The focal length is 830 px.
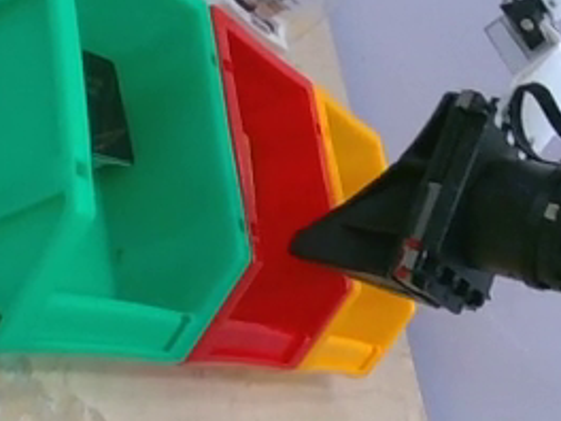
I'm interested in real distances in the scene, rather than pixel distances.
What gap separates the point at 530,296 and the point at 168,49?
492 mm

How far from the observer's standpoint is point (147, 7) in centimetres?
41.5

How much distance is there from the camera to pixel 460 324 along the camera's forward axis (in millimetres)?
818

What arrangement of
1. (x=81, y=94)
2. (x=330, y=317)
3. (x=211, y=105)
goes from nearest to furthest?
(x=81, y=94) → (x=211, y=105) → (x=330, y=317)

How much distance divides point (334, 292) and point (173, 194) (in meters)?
0.131

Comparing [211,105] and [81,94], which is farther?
[211,105]

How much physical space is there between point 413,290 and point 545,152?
1.345 feet

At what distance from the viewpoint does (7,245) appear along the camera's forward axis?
1.039 feet

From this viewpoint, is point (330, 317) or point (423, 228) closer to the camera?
point (423, 228)

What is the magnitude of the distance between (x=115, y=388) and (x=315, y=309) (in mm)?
144

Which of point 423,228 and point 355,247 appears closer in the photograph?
point 423,228

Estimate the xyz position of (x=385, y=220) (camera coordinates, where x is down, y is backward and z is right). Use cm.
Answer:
(0.6, -42.3, 5.3)

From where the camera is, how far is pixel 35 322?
31.6 cm

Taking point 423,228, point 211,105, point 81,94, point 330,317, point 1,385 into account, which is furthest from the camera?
point 330,317

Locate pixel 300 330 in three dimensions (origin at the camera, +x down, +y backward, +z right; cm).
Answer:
(7.4, -50.1, 1.2)

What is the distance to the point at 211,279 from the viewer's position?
1.299 feet

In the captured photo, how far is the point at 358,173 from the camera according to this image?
0.637 meters

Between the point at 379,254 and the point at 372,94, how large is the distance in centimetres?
47.9

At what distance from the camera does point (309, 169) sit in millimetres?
521

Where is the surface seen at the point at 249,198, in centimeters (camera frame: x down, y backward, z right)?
(-0.5, -41.5, -1.5)

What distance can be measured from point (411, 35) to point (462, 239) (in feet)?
1.669

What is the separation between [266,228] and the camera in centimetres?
52.5

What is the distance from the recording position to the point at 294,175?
52.5 cm
